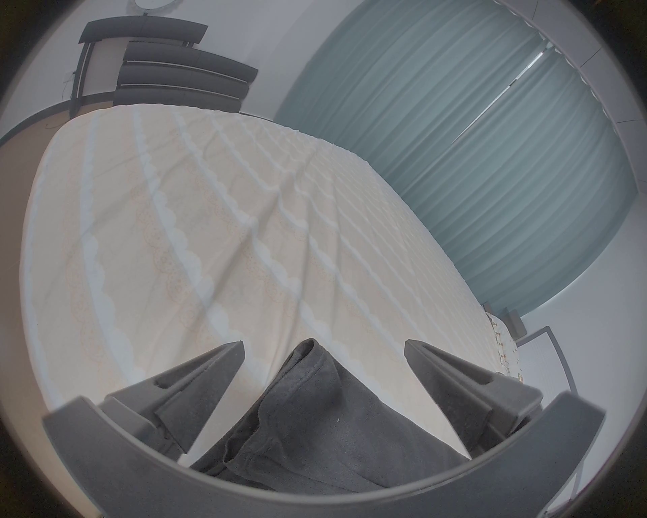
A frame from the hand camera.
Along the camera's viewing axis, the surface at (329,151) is 63 centimetres out.
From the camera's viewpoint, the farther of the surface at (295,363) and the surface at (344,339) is the surface at (344,339).
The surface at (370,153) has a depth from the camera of 135 centimetres.
